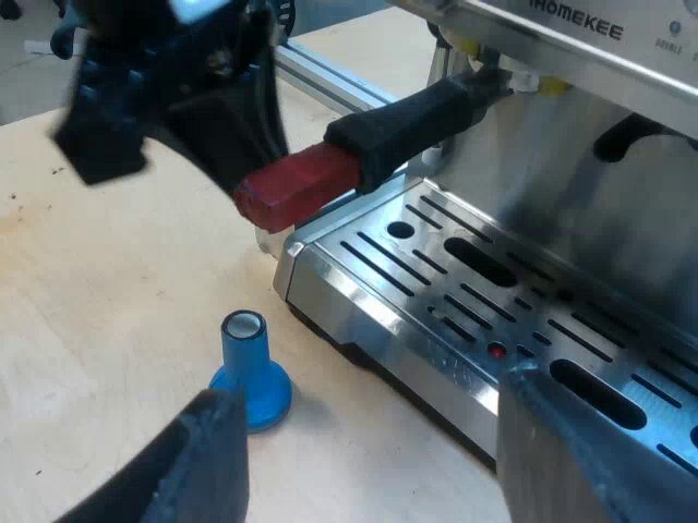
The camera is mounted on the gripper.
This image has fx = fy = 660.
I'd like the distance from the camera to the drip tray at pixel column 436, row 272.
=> 0.424 m
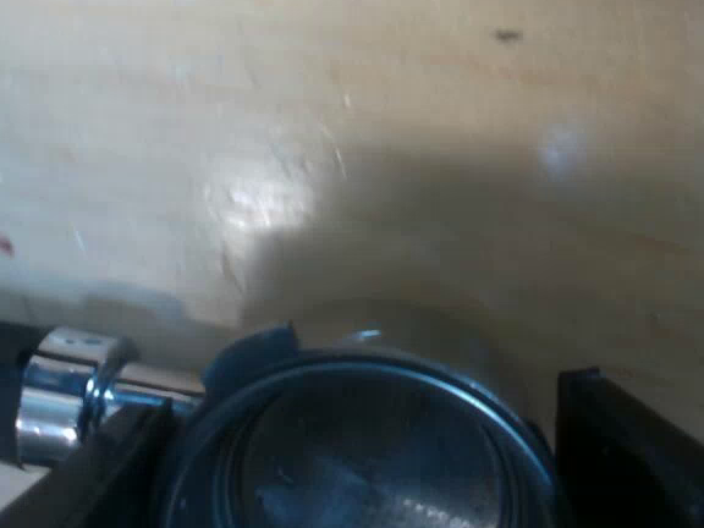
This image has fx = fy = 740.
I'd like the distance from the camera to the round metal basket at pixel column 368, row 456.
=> 0.119 m
